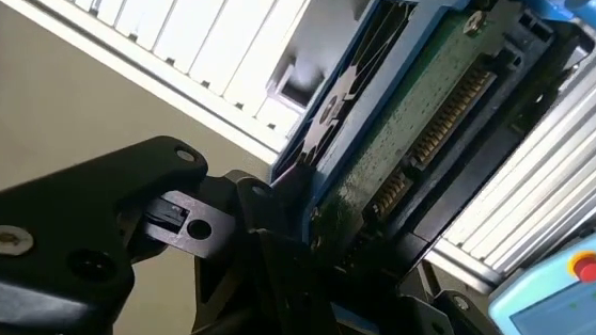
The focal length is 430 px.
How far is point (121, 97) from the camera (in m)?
1.268
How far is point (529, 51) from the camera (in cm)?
9.0
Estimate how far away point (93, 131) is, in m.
1.328
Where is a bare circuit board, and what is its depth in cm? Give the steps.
Position in the image: (444, 80)
Endpoints: (323, 258), (502, 0)
Span in the image = √((502 - 323)² + (258 - 0)²) = 314 px
Real span ≈ 7.6 cm
Distance from the camera = focal length · real span / span in the image = 430 · 7.6 / 314 = 10.4 cm
